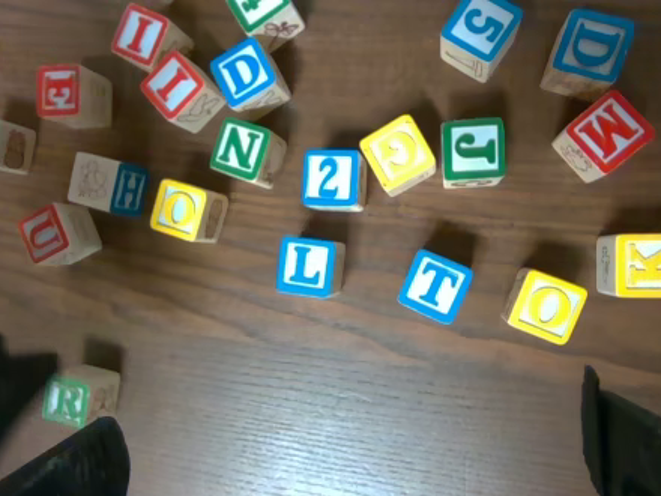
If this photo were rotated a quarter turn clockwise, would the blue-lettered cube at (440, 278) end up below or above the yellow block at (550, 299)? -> above
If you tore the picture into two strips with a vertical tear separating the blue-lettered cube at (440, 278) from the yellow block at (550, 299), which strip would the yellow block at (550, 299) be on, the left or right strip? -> right
